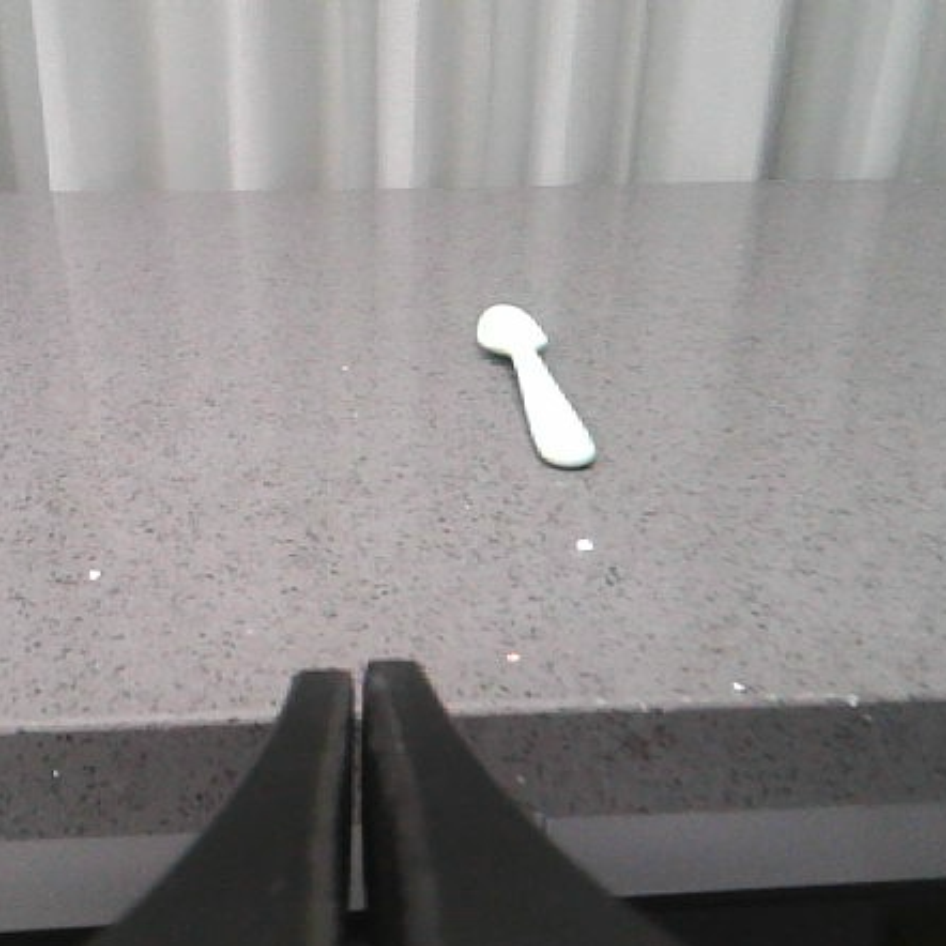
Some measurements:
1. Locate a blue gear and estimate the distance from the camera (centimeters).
no blue gear visible
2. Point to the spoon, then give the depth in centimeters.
(536, 388), 45.0 cm
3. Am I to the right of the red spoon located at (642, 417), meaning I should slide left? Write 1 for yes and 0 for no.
not in view
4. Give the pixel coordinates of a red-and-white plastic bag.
red-and-white plastic bag not visible
